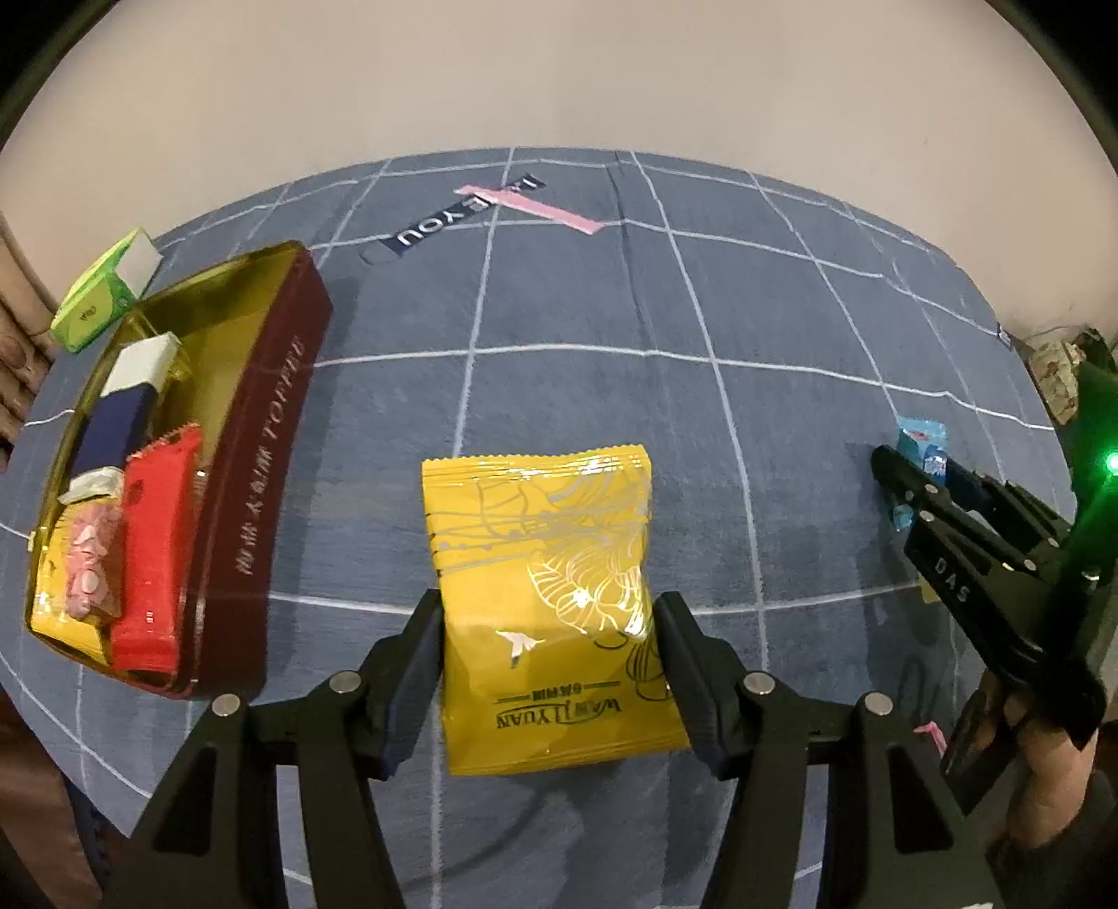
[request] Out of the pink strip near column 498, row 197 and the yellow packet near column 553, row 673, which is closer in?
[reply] The closer one is the yellow packet.
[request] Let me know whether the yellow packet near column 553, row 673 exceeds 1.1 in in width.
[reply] Yes.
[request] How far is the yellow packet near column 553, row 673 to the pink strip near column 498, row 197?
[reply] They're about 13 in apart.
